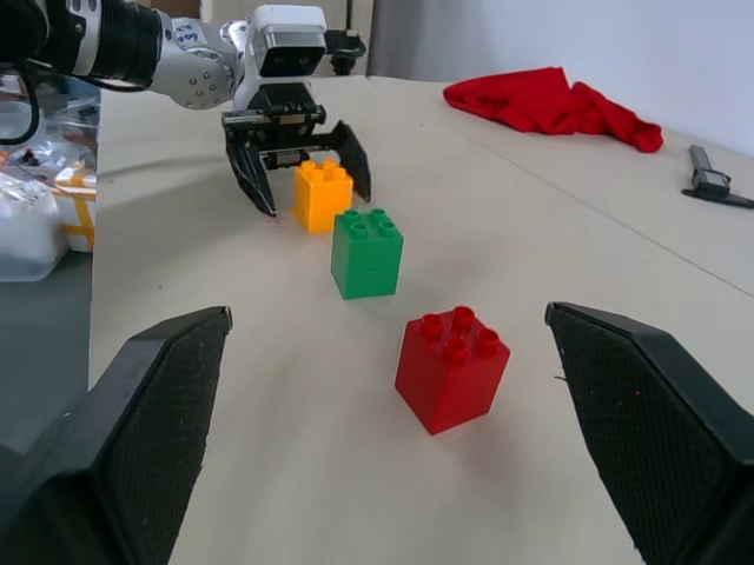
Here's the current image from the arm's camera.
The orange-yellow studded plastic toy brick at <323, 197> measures 1.6 in across.
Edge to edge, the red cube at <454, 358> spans 2.0 in.
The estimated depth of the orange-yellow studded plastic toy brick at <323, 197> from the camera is 12.3 in.
